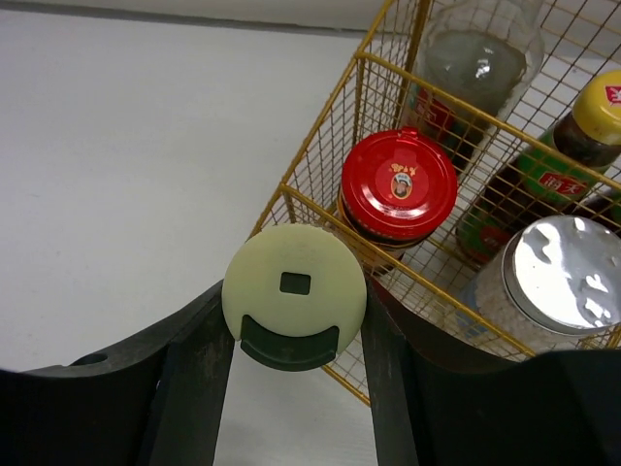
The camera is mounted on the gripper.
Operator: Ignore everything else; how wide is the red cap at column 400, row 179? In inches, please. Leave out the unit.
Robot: 2.5
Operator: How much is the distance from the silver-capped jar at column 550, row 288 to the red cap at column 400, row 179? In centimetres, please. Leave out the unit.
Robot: 9.1
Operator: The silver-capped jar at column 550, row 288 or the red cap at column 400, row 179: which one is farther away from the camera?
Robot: red cap
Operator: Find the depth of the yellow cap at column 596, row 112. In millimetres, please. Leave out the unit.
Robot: 163
